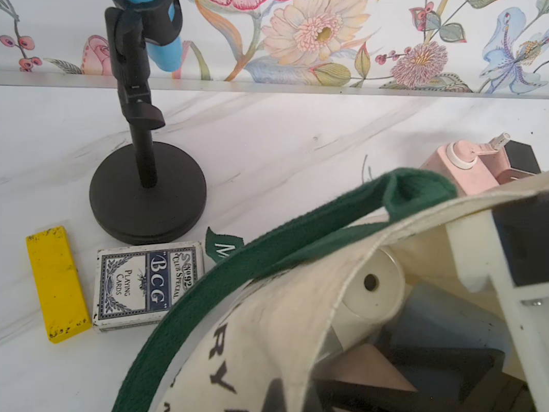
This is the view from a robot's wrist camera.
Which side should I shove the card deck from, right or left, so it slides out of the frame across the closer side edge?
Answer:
right
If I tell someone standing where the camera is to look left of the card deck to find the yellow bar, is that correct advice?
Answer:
yes
